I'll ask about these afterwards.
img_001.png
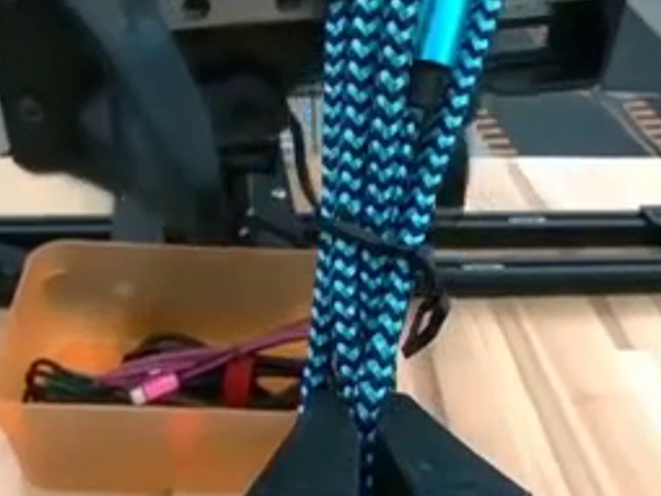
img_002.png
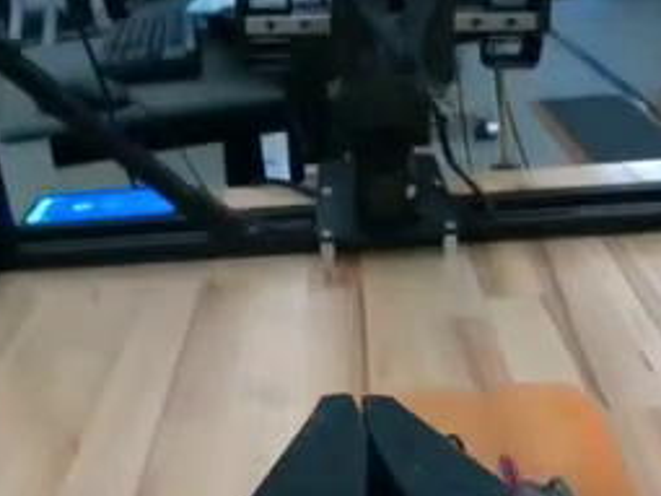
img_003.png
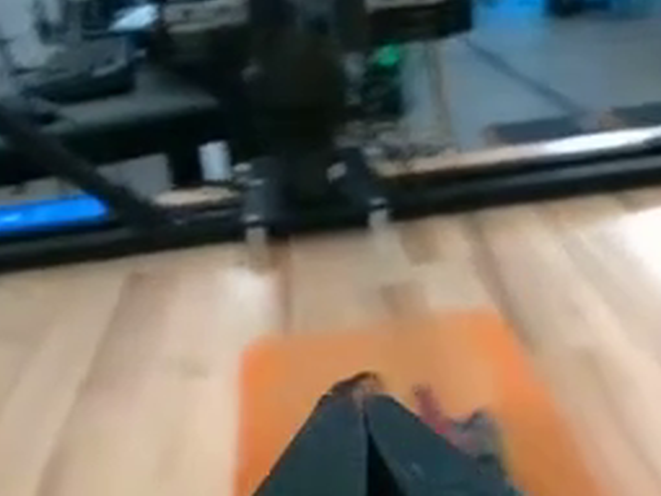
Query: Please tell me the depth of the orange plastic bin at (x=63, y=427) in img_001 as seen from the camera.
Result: Around 15 in.
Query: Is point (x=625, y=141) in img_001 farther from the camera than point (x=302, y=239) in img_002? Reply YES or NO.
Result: YES.
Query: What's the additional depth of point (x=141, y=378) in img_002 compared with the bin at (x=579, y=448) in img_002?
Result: Around 4 in.
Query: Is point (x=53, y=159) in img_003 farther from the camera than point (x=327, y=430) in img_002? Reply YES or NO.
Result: YES.
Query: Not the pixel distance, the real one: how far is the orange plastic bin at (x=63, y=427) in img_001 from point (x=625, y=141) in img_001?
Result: Around 99 in.
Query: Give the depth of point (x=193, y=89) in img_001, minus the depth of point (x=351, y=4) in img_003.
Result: -14 in.
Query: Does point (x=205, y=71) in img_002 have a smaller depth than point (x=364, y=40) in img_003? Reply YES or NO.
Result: NO.
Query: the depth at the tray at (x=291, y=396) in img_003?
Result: Around 19 in.
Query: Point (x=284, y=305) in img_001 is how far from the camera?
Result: Around 19 in.
